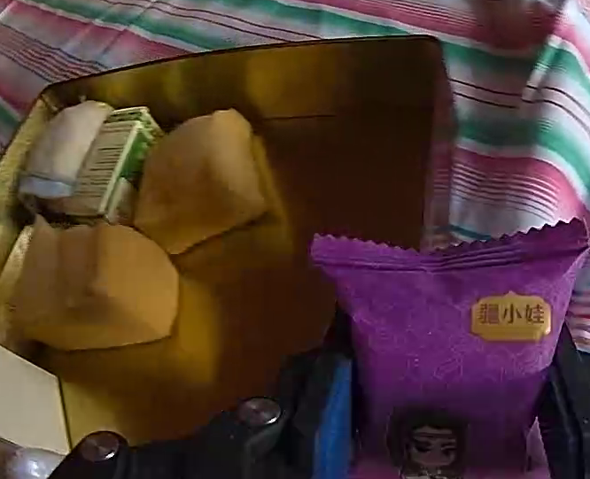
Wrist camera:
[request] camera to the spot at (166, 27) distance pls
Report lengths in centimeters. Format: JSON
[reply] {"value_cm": 40.4}
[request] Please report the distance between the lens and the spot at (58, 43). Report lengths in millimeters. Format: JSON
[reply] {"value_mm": 477}
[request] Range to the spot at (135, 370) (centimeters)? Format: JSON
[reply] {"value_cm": 25.9}
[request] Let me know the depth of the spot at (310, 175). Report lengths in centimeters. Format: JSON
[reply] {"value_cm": 27.4}
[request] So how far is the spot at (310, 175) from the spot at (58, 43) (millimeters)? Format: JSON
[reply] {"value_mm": 353}
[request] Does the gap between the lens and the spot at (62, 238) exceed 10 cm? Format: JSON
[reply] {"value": true}
